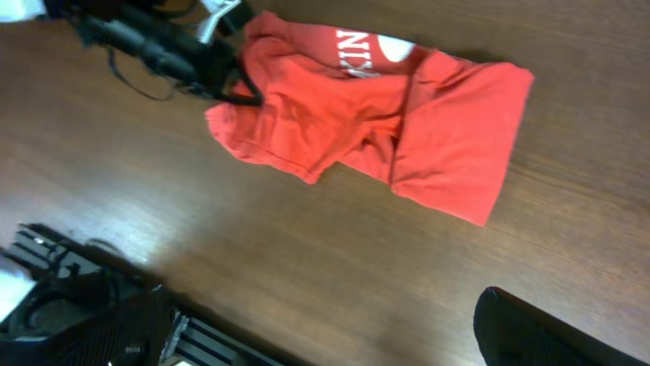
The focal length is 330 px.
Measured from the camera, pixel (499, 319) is 3 inches away.
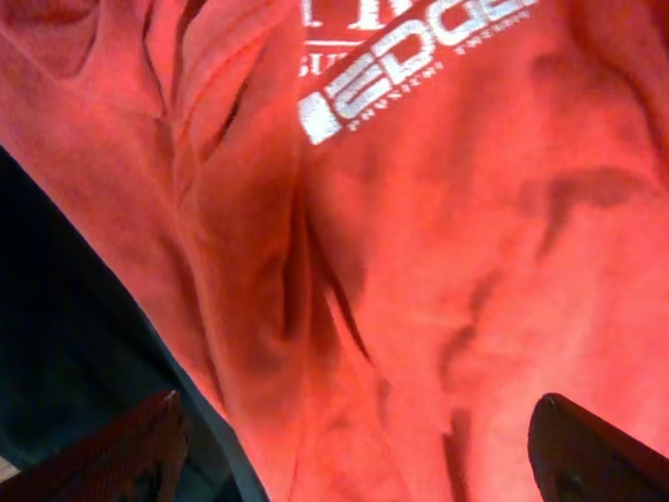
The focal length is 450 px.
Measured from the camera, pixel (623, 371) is 6 inches away.
